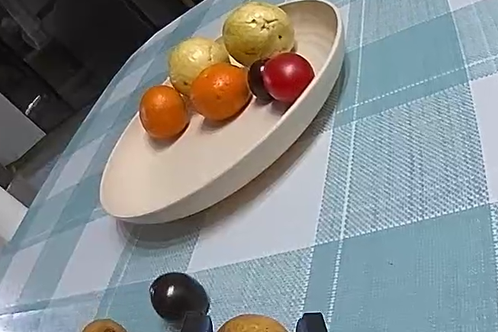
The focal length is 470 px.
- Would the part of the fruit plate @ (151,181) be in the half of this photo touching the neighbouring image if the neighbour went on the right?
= no
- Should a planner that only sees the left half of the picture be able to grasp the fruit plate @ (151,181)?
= yes
